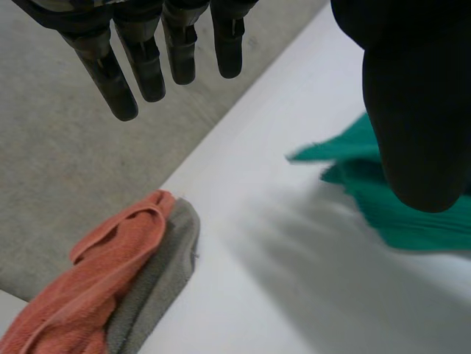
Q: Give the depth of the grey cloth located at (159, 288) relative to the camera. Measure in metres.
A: Measured from the camera, the grey cloth located at (159, 288) is 0.317 metres away.
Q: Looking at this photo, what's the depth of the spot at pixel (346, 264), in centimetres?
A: Relative to the camera, the spot at pixel (346, 264) sits at a depth of 20.0 centimetres.
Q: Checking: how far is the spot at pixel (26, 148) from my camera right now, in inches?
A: Along the camera's viewing axis, the spot at pixel (26, 148) is 22.4 inches out.
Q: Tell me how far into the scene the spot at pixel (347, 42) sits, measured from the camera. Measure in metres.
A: The camera sees the spot at pixel (347, 42) at a depth of 0.463 metres.
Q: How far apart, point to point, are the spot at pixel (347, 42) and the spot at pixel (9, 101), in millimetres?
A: The spot at pixel (9, 101) lies at a distance from the spot at pixel (347, 42) of about 619 millimetres.
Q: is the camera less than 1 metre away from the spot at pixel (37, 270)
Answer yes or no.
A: Yes.
